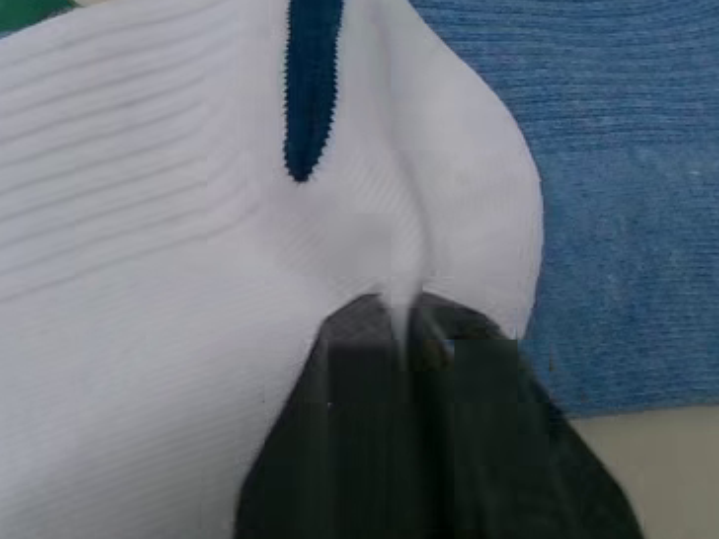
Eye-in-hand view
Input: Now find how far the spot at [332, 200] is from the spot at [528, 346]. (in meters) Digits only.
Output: 0.034
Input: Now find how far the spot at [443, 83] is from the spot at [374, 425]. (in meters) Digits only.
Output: 0.069
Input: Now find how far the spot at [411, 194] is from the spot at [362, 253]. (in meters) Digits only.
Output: 0.012
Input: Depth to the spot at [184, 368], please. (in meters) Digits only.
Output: 0.095
